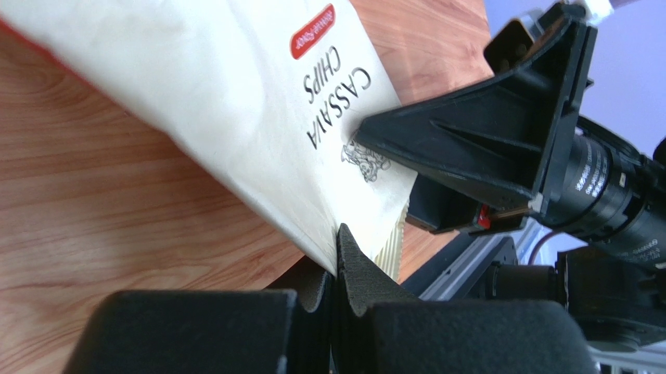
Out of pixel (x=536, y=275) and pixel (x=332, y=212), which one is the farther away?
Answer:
Pixel (x=536, y=275).
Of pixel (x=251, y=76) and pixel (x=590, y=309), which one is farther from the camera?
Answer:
Pixel (x=590, y=309).
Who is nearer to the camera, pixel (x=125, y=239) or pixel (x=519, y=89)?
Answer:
Pixel (x=125, y=239).
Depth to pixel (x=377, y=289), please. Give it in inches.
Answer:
About 3.2 inches.
